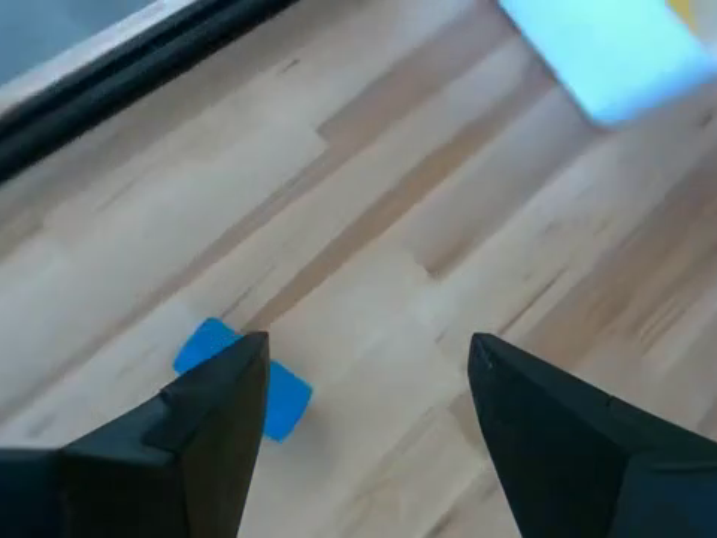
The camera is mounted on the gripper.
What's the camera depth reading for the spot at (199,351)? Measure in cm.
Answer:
21.5 cm
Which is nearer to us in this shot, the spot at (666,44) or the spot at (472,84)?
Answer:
the spot at (666,44)
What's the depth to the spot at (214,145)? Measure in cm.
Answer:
26.0 cm
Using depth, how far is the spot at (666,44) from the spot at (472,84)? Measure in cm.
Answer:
10.2 cm
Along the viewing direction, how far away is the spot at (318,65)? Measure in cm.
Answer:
28.5 cm
